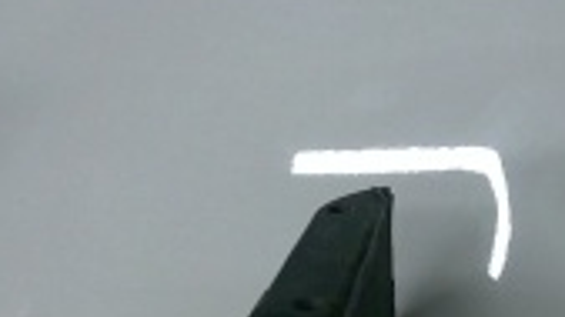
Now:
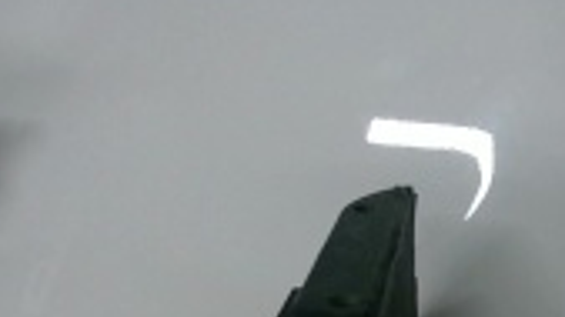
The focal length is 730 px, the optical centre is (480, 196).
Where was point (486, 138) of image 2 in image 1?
moved
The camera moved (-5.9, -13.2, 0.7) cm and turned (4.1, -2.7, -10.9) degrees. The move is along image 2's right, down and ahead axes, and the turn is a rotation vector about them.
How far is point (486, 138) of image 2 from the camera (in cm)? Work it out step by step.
Same point in image 1: it moved, so can't triangulate
Depth ≈ 11.2 cm
